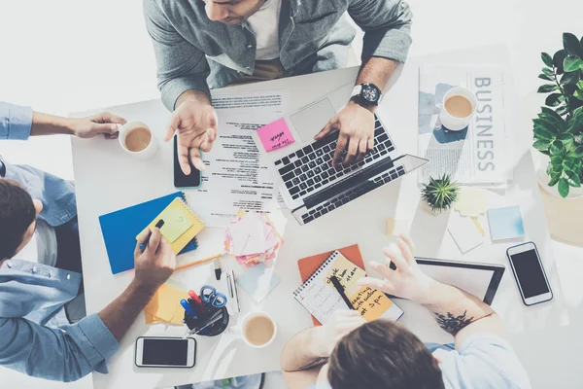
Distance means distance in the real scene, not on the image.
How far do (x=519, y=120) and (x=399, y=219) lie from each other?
443mm

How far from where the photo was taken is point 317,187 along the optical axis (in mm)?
1232

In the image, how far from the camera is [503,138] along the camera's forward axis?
1.24 metres

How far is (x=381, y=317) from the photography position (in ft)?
3.84

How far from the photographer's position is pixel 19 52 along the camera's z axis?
2.11 meters

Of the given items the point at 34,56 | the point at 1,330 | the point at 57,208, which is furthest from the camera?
the point at 34,56

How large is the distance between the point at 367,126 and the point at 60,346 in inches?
40.2

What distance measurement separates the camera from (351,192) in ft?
4.01

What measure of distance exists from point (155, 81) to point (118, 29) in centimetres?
31

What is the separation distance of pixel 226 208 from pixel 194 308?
0.93 feet

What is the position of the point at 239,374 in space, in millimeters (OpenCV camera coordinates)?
(-138, 479, 1182)

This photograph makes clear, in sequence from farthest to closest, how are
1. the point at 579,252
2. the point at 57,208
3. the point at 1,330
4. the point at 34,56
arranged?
the point at 34,56 > the point at 579,252 > the point at 57,208 > the point at 1,330

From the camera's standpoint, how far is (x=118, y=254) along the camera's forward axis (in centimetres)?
125

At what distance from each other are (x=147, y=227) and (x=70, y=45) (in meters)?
1.33

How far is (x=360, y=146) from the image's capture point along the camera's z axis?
121 centimetres

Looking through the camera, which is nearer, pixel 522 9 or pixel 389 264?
pixel 389 264

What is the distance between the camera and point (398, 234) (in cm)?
120

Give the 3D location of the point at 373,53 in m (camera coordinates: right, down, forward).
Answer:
(0.24, -0.41, 1.29)

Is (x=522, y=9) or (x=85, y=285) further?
(x=522, y=9)

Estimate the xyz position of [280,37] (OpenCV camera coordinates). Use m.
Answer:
(-0.03, -0.45, 1.28)

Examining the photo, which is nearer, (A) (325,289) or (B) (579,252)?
(A) (325,289)

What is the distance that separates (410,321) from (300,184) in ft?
1.54

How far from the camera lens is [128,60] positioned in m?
2.09
